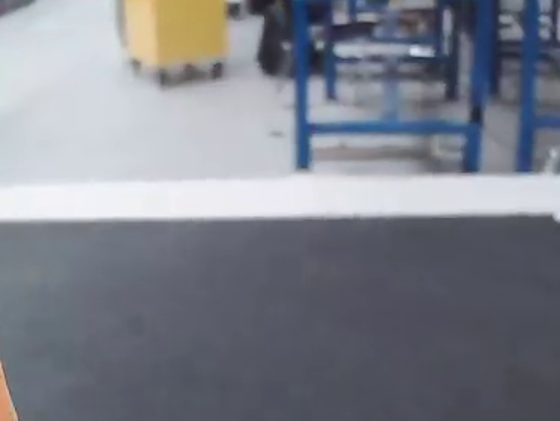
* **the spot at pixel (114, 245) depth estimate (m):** 0.956
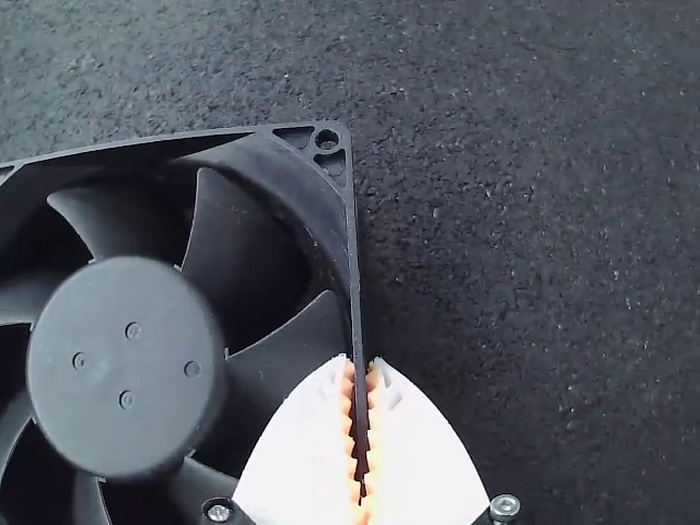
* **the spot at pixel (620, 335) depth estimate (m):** 0.133
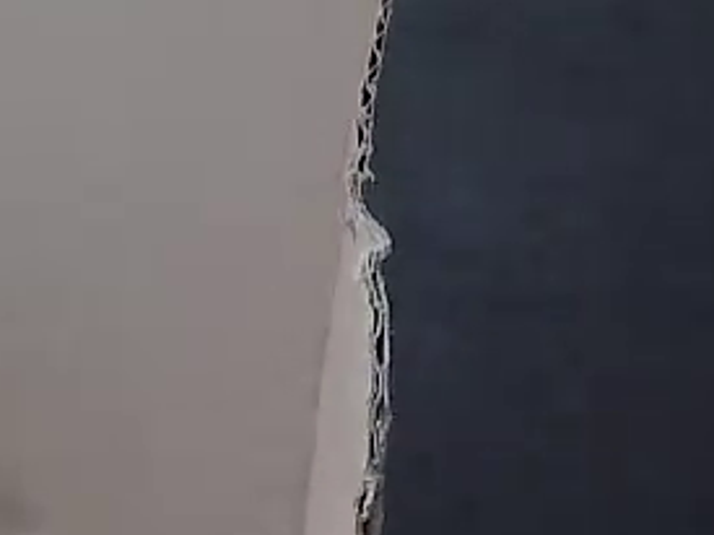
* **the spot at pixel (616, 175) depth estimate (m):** 0.384
